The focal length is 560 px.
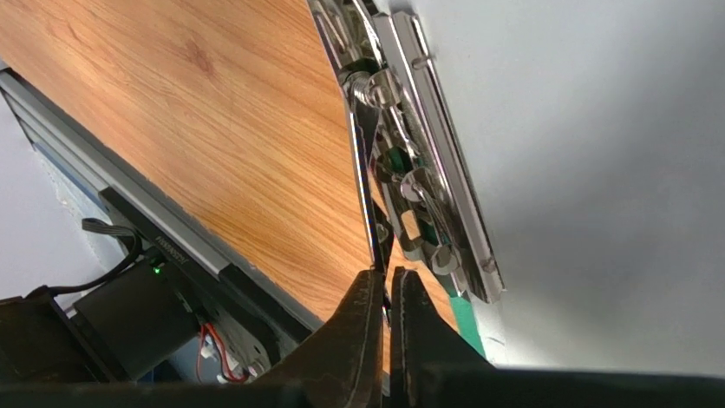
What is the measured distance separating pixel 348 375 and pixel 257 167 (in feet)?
0.479

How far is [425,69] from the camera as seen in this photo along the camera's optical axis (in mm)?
116

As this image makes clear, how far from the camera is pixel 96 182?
44.9 cm

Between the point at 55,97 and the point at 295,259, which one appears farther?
the point at 55,97

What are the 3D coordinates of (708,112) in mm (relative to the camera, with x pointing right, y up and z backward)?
(51, 14, -80)

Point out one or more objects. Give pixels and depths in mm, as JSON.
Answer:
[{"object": "metal clip", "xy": [418, 155], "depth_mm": 129}]

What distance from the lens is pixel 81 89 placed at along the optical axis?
337mm

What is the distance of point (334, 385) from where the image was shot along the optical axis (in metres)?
0.074

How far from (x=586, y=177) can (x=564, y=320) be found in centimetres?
4.2

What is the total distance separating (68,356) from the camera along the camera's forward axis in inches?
12.40

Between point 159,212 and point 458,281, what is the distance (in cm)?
26.4

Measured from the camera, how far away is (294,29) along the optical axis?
150 millimetres

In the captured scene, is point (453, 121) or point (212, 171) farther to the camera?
point (212, 171)

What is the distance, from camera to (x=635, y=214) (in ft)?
0.325

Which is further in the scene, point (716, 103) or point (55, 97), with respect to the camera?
point (55, 97)

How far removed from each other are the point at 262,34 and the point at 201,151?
10.0 centimetres

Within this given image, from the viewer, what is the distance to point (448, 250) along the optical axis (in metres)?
0.140

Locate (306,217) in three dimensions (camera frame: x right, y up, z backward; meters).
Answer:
(-0.020, -0.005, -0.208)
